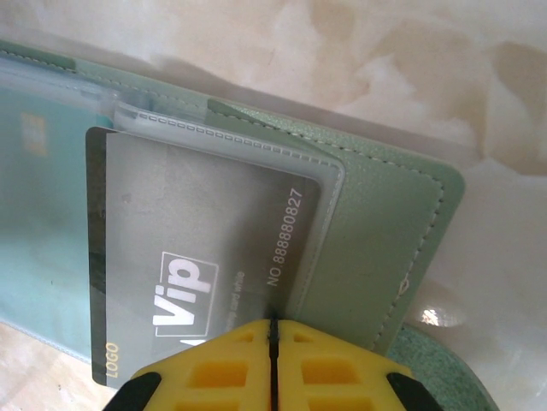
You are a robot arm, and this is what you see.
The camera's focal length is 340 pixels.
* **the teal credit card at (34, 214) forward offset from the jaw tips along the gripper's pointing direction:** 0.02 m
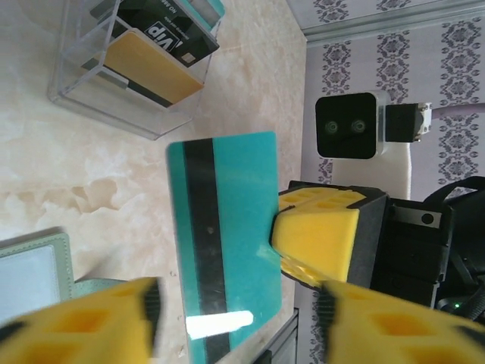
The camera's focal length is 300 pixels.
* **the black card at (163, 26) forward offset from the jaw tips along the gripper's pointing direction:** 0.19 m
